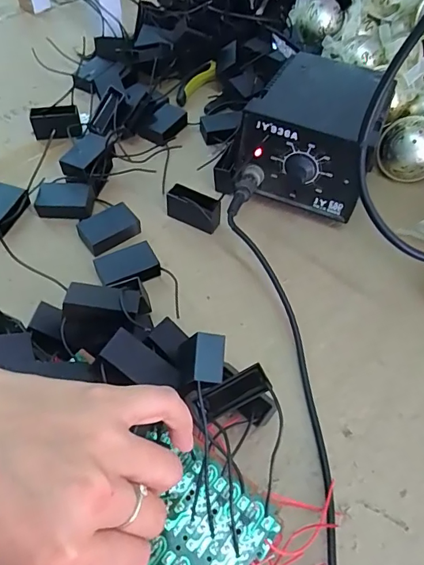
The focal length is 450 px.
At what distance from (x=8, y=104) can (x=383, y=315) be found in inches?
18.23

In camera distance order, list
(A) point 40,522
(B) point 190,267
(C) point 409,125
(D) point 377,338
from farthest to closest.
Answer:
(C) point 409,125 > (B) point 190,267 > (D) point 377,338 > (A) point 40,522

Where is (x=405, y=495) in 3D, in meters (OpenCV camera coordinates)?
(0.124, 0.137, 0.286)

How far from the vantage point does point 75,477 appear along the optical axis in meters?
0.164

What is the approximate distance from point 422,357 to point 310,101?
0.757 ft

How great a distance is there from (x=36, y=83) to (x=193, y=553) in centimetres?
51.3

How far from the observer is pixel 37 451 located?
0.168m

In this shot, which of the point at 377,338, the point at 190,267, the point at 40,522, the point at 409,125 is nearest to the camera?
the point at 40,522

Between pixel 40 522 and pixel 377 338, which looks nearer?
pixel 40 522

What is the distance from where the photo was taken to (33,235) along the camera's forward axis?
40.7 centimetres

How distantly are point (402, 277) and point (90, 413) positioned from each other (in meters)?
0.304

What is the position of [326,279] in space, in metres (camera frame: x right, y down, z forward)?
(0.100, -0.003, 0.388)

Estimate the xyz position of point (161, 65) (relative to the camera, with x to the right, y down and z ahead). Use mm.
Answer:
(-60, -258, 529)

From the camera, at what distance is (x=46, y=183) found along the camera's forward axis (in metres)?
0.411

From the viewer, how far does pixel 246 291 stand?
1.220 ft

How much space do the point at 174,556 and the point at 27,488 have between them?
0.108 meters

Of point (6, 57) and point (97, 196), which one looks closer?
point (97, 196)

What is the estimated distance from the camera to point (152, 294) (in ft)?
1.213

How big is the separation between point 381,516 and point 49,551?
8.30 inches

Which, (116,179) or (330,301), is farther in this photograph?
(116,179)

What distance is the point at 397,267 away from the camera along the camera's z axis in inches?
15.52

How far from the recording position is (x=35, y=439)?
0.170m

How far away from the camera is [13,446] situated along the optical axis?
0.551 ft
